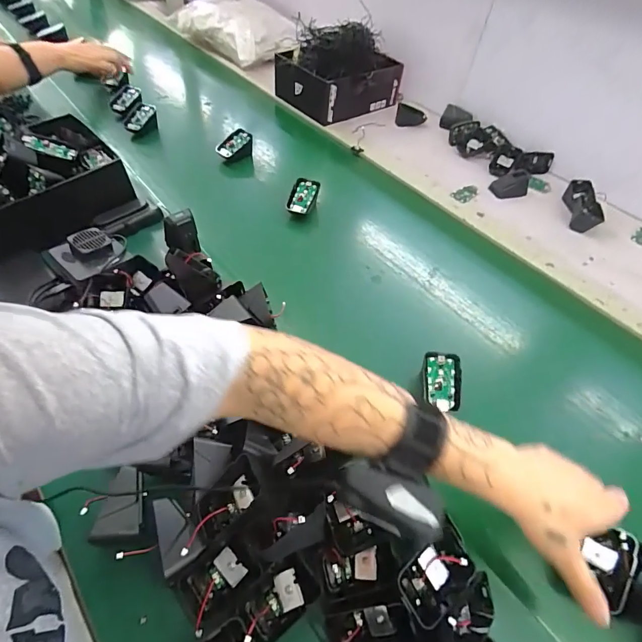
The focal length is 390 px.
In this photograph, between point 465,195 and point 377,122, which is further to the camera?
point 377,122

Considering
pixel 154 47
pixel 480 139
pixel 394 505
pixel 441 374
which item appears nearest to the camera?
pixel 394 505

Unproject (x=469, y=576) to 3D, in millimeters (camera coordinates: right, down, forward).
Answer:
(120, 206, 314)

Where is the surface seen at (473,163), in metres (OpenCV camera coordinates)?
(0.321, -0.331, 0.817)

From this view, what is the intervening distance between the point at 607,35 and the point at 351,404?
84.2 centimetres

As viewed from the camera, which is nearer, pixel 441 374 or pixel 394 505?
pixel 394 505

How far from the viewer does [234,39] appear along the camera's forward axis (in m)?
1.00

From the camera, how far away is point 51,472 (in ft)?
0.79

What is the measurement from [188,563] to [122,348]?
8.70 inches

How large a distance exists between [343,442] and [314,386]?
0.161 feet

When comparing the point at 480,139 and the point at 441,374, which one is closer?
the point at 441,374

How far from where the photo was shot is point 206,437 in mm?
394

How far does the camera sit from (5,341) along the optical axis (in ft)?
0.58

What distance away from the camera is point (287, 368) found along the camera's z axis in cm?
26.6

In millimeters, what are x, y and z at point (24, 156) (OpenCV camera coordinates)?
(-415, -229, 545)

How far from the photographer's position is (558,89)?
30.05 inches

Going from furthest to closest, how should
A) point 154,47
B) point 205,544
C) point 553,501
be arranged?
point 154,47 → point 205,544 → point 553,501

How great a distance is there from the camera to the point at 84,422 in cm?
20.2

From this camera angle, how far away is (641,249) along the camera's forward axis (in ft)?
2.27

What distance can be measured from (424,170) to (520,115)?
245mm

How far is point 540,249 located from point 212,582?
668 mm

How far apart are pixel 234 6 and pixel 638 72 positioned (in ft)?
3.16

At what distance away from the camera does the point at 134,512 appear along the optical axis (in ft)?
1.16
